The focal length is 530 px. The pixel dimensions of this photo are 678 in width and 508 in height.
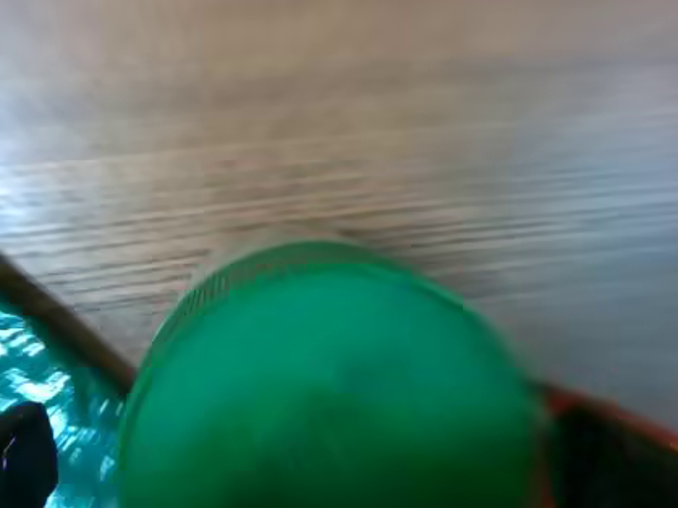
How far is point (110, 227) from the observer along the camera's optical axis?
145 millimetres

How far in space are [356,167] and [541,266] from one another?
0.07 m

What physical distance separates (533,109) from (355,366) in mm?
120

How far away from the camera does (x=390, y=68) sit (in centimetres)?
15.3

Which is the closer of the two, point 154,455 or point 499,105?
point 154,455

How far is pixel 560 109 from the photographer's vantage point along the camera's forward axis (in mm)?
163

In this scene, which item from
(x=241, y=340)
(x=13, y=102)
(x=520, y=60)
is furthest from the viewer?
(x=520, y=60)

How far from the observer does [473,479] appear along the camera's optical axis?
78mm

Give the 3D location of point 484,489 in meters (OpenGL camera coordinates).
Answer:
(0.021, -0.035, -0.079)

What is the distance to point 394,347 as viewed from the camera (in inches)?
2.94

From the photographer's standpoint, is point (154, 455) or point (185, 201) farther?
point (185, 201)

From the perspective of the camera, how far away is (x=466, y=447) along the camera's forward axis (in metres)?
0.08

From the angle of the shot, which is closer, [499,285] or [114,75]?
[114,75]

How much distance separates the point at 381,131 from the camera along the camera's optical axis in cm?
15.5

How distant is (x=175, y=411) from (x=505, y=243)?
0.12 m

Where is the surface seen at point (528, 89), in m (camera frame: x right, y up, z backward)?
(0.057, 0.050, -0.161)

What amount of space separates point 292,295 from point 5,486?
0.06m

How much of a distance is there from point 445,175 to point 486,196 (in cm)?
1.4

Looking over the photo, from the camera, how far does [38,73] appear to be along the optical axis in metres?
0.14

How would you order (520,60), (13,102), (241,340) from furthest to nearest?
(520,60), (13,102), (241,340)

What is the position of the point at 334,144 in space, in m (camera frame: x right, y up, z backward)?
(-0.002, 0.032, -0.153)

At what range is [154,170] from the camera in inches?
5.73

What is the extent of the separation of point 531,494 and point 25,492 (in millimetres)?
81
